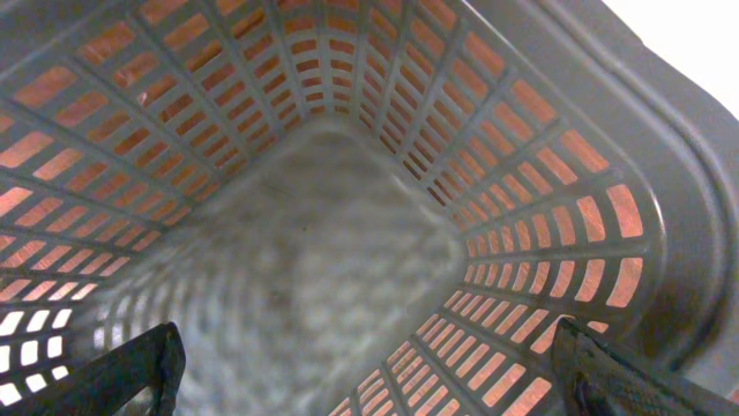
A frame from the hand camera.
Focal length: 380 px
> how should u move the fingers to reach the grey basket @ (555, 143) (side, height, depth)
Answer in cm. Reply in plain English.
Should be 9.6 centimetres right, 1.8 centimetres up and 11.8 centimetres forward.
